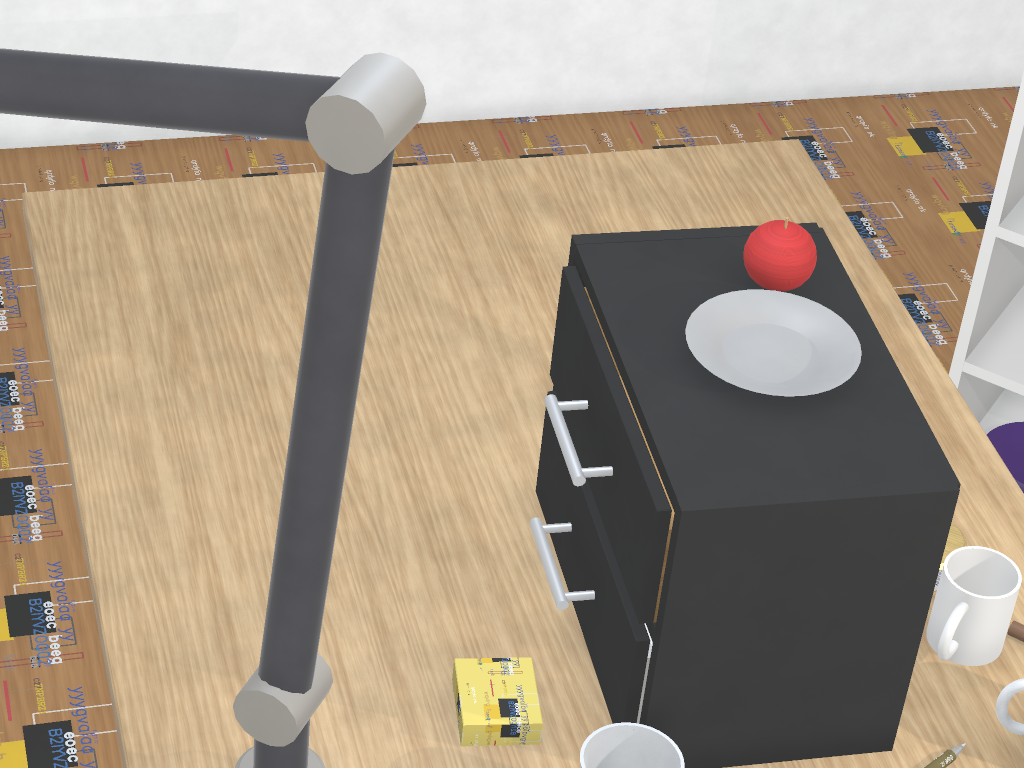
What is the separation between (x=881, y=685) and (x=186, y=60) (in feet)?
8.18

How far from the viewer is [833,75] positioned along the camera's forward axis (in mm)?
4594

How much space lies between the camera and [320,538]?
1.78m

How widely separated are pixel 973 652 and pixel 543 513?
16.21 inches

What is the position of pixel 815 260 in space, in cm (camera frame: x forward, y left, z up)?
(208.7, -26.0, 10.6)

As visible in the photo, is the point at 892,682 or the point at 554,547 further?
the point at 554,547

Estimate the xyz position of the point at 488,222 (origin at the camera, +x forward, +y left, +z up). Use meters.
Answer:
(2.675, 0.026, 0.177)

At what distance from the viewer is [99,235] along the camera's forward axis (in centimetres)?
259.2

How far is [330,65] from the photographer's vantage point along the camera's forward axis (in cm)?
430.5

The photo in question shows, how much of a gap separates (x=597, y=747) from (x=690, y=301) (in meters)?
0.39

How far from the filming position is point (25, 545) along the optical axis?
11.321 feet

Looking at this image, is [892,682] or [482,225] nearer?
[892,682]

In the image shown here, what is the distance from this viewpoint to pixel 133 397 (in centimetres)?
238.2

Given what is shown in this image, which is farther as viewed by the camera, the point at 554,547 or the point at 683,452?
the point at 554,547

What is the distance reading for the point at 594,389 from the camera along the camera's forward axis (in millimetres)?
2055

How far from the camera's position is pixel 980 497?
7.783 ft

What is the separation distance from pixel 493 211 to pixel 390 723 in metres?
0.79
